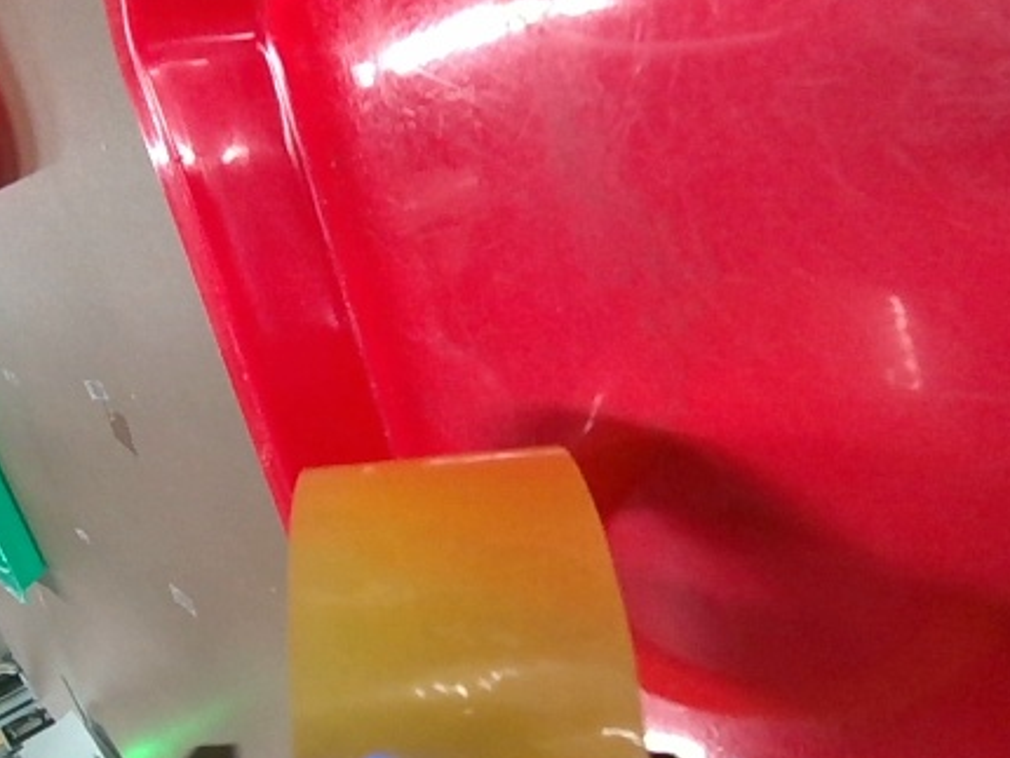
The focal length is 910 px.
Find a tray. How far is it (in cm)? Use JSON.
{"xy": [926, 247], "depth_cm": 12.3}
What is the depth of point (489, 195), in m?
0.185
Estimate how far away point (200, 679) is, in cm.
58.1
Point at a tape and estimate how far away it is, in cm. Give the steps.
Location: (456, 712)
Opposite edges: (295, 757), (641, 727)
Apparent span = √((641 − 295)² + (757 − 727)²) = 347 px
Actual span ≈ 4.7 cm
Distance = focal length × actual span ÷ apparent span = 910 × 4.7 ÷ 347 = 12.3 cm
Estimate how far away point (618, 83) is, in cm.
15.0
